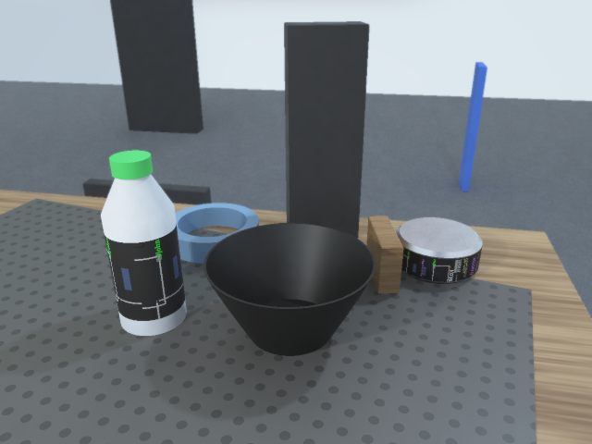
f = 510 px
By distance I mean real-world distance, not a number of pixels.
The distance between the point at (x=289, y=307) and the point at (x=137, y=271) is 13 centimetres.
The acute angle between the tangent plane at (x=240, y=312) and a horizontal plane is 65°.
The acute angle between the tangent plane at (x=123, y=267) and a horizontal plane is 90°.
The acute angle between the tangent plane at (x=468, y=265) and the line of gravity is 0°.
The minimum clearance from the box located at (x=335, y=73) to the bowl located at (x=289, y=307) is 9 centimetres.
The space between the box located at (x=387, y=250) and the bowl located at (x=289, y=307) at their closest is 3 centimetres.
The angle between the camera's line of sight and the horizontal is 25°.
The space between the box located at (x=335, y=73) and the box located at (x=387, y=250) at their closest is 5 centimetres.
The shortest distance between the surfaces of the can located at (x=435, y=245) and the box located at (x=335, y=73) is 5 centimetres.
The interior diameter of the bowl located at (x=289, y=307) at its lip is 13 centimetres.
